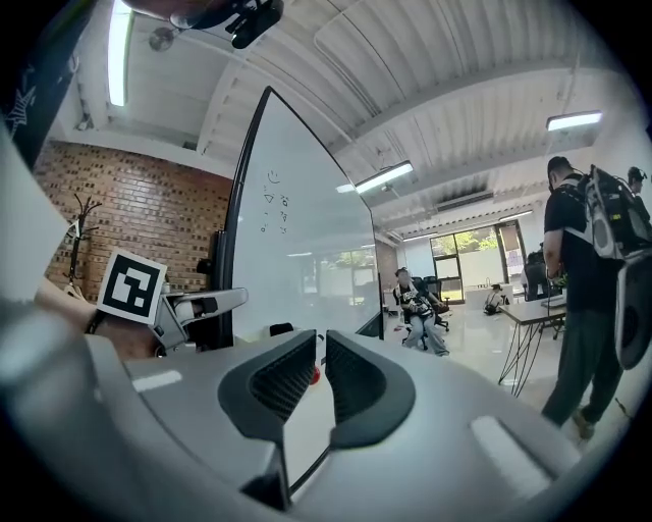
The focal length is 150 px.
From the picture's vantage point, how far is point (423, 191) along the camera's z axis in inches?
89.41

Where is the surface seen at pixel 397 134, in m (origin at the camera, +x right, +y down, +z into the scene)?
(0.845, -1.458, 1.437)

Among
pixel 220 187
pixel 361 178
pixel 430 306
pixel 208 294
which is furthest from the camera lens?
pixel 361 178

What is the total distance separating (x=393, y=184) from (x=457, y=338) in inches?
107.56

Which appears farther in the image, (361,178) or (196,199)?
(361,178)

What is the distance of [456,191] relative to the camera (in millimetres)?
2366

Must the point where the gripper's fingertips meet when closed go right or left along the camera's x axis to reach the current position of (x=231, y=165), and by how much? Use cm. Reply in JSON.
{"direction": "left", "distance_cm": 114.7}

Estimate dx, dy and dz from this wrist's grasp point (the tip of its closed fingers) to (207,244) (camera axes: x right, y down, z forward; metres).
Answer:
(-1.168, -0.184, 1.196)

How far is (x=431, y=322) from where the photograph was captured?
1.531 metres

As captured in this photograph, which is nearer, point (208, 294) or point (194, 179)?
point (208, 294)

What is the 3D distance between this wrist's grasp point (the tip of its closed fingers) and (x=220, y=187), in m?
1.971

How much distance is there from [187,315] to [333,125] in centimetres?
171.2

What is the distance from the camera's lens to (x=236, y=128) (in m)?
1.247

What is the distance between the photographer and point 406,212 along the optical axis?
338.8 centimetres

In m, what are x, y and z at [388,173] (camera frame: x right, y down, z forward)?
(0.744, -0.997, 1.635)

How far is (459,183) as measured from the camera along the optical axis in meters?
2.125

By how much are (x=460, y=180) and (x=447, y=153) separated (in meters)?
0.880

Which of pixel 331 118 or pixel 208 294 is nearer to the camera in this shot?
pixel 208 294

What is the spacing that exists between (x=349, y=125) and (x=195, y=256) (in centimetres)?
208.1

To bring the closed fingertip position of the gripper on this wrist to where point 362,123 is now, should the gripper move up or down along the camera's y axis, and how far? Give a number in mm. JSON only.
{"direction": "up", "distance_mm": 1504}

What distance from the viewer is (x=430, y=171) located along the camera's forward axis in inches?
78.77

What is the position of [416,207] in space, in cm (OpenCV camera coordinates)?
(203.7, -113.3, 311.9)

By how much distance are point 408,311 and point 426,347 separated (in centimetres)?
59.9

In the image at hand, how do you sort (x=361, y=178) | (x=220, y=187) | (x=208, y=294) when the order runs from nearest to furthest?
(x=208, y=294)
(x=220, y=187)
(x=361, y=178)

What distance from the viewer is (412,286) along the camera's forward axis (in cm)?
183.2

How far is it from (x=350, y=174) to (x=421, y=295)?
6.580 ft

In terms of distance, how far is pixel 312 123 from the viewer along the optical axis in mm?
1333
